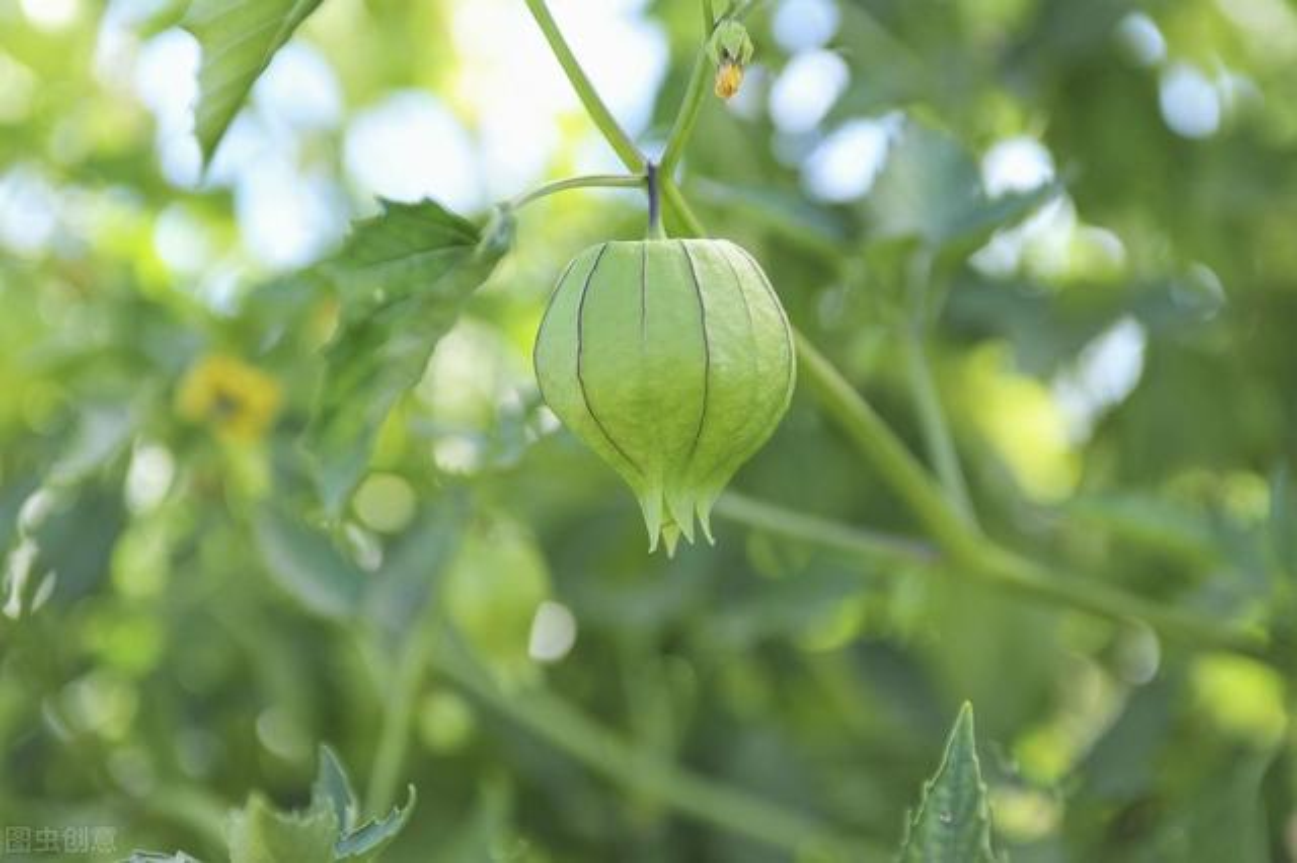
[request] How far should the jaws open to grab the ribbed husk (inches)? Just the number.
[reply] 1.2
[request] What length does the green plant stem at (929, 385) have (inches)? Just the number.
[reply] 1.8
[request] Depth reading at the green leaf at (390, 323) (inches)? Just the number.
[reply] 14.6
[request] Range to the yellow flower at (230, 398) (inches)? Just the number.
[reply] 21.2
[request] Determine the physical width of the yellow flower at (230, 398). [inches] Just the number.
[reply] 0.8
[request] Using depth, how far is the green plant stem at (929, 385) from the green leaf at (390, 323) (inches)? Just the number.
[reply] 4.8
